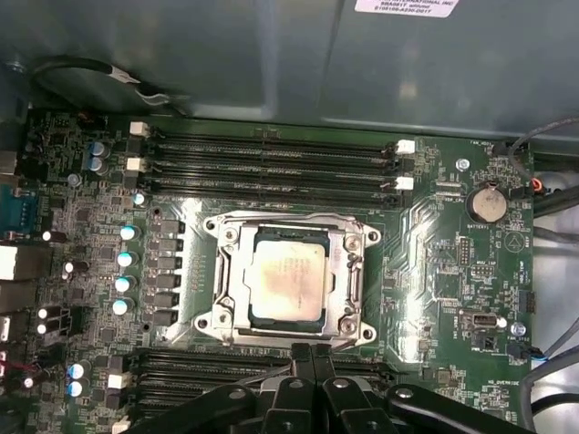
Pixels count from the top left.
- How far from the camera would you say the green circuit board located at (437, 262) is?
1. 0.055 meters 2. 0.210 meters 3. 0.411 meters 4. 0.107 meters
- 2
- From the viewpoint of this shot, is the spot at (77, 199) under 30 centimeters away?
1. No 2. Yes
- 2
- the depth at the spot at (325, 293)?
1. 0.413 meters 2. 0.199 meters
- 2
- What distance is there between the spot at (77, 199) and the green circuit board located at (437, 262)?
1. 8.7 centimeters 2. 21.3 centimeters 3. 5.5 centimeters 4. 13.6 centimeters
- 2
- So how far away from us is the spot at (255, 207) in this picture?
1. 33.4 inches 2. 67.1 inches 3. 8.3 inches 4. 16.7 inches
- 3
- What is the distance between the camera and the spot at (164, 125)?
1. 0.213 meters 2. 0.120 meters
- 1
